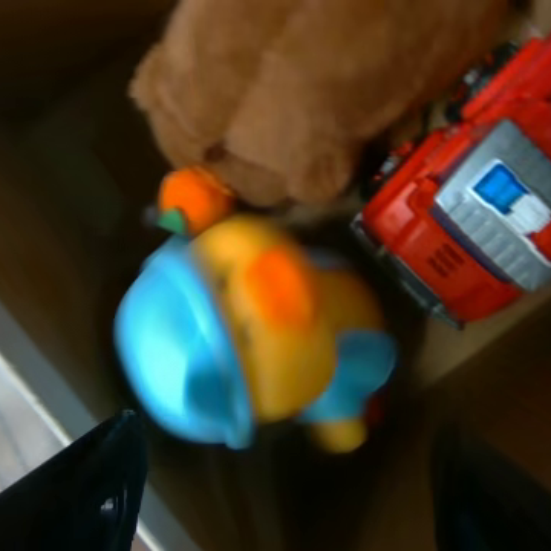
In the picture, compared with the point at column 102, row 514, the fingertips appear higher.
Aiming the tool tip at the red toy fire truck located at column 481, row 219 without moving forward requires 0.049 m to the right and 0.032 m up.
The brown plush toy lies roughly 0.090 m from the fingertips.
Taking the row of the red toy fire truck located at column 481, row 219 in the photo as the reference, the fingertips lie below it.
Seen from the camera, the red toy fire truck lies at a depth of 0.123 m.
